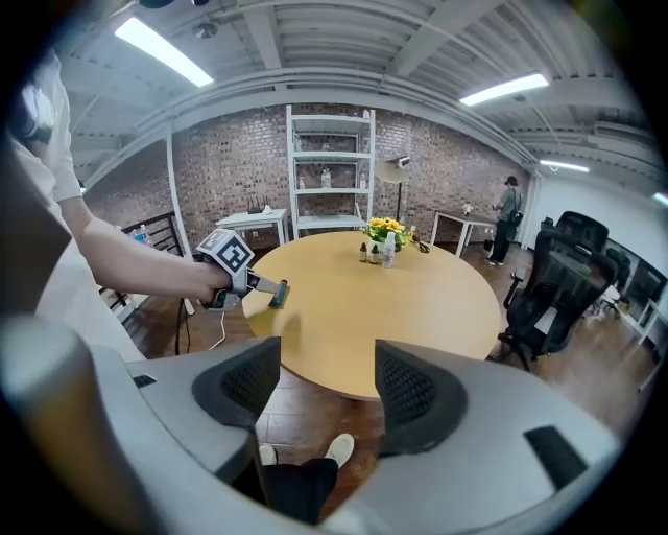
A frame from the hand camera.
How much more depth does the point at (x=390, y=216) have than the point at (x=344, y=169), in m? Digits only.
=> 0.39
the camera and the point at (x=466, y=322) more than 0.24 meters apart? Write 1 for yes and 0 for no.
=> 1
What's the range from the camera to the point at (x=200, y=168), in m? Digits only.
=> 1.94
